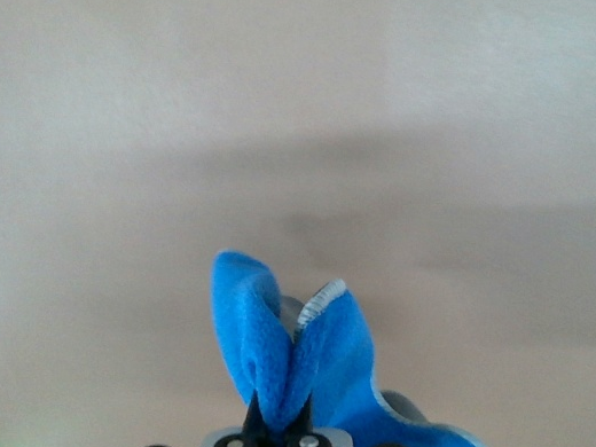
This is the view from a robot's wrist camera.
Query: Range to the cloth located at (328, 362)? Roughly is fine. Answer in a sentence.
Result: That's 17 centimeters.
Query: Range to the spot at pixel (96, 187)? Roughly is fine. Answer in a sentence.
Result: That's 51 centimeters.
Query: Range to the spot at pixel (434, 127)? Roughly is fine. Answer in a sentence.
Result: That's 39 centimeters.
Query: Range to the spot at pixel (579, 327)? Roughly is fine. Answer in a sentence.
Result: That's 40 centimeters.
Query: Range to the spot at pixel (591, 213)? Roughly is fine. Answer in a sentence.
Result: That's 37 centimeters.
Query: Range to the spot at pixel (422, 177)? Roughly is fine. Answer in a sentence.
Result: That's 40 centimeters.
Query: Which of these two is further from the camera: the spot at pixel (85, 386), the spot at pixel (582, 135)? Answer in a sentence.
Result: It's the spot at pixel (85, 386).
